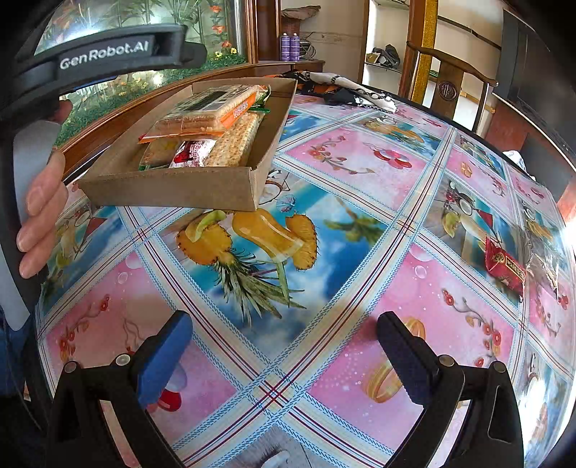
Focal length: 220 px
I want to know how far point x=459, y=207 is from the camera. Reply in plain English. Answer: Close to 6.8 inches.
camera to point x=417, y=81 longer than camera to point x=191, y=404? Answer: Yes
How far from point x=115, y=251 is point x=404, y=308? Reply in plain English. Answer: Looks like 8.5 inches.
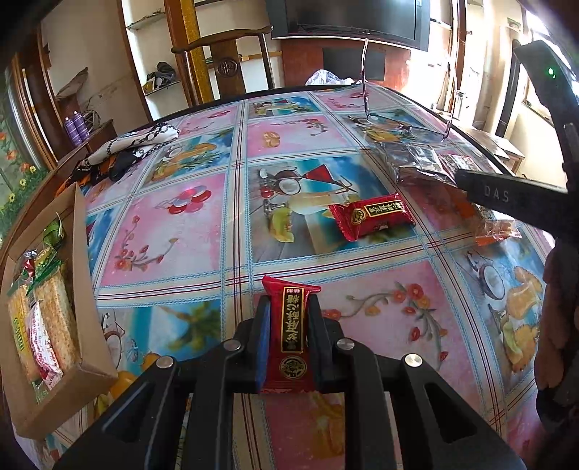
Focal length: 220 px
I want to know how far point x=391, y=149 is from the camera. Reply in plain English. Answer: Close to 8.0 inches.
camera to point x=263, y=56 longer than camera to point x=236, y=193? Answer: Yes
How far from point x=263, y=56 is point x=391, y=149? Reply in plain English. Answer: Looks like 37.2 inches.
